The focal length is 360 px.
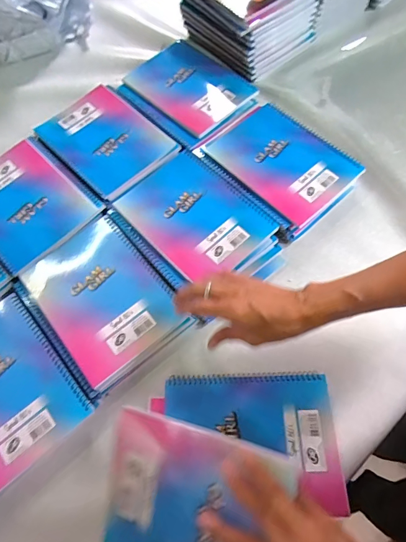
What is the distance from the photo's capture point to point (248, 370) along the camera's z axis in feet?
1.492

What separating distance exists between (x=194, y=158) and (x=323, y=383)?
1.230 ft

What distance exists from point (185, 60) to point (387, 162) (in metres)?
0.400

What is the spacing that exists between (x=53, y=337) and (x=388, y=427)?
42.5 centimetres

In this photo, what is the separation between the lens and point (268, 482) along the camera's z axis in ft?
0.965

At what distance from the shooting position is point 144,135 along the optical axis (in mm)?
591

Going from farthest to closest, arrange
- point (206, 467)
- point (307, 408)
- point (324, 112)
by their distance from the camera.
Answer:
point (324, 112) → point (307, 408) → point (206, 467)

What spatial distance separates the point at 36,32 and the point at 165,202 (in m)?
0.486

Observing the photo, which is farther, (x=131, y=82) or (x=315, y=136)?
(x=131, y=82)

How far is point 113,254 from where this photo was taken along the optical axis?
51.1cm

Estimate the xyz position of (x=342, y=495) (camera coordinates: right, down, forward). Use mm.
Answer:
(147, 237, 382)

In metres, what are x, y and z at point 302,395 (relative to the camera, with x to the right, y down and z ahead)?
(0.120, 0.150, 0.434)

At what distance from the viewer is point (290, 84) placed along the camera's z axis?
0.669 m

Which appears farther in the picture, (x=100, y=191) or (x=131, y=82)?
(x=131, y=82)

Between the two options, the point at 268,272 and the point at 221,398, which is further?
the point at 268,272

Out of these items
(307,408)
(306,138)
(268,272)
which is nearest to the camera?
(307,408)

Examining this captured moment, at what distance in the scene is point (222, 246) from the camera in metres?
0.501

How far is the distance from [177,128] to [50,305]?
34.9 cm

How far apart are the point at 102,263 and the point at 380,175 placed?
442 millimetres

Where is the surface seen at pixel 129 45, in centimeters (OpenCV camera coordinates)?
(-15.2, -46.7, 74.9)

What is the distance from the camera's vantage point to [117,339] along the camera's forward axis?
458mm

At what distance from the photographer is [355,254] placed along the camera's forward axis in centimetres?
52.7

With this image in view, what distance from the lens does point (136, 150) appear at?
0.581 m
